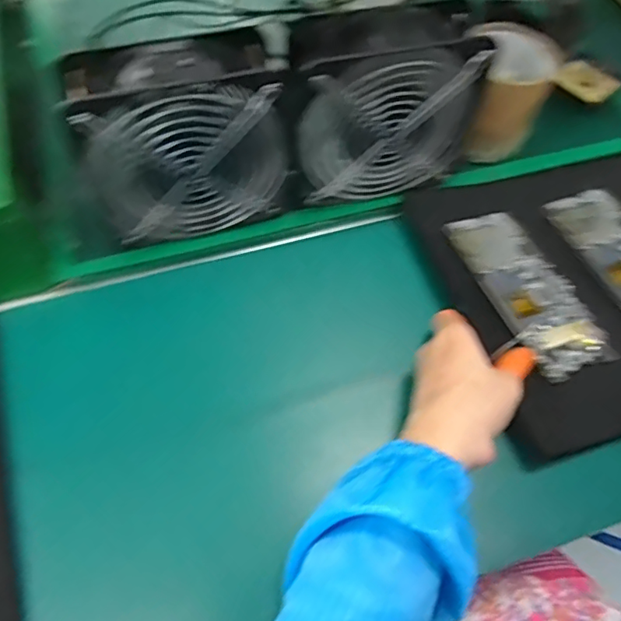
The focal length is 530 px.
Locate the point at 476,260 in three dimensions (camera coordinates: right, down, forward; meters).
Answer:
(0.137, -0.041, 0.438)

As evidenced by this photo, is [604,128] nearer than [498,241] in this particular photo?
No

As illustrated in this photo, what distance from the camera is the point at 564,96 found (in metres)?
0.550

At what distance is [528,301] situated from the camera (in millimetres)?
426

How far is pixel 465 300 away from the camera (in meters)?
0.426

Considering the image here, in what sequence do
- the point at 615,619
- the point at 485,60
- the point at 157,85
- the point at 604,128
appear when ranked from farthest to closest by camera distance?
the point at 604,128, the point at 615,619, the point at 485,60, the point at 157,85

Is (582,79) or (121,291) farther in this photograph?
(582,79)

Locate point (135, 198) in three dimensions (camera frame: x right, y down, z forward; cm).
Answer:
(-13.2, -8.5, 40.1)

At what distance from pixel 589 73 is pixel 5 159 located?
1.862ft

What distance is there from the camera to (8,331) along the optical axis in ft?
1.358

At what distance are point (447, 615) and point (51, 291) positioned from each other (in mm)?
373

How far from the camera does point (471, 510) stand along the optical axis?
0.372 metres

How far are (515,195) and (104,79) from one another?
0.352 meters

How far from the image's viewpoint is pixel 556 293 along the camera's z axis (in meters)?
0.437

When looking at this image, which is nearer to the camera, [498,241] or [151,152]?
[151,152]

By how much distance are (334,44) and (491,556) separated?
1.213ft

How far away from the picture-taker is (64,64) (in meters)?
0.345

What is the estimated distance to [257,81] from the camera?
350 millimetres

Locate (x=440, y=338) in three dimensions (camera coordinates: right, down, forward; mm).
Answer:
(92, 20, 377)

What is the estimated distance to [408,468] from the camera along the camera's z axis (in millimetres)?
287

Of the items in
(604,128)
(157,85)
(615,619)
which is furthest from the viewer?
(604,128)

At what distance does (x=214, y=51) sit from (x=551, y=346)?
0.324 metres

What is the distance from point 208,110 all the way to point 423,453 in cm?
25.9
